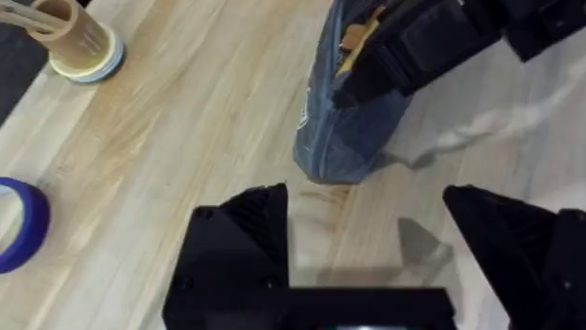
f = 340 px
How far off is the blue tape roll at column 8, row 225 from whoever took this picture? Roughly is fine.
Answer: 14 in, roughly.
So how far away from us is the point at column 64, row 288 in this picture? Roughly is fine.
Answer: Roughly 13 in from the viewpoint.
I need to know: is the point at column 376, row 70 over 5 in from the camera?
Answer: yes
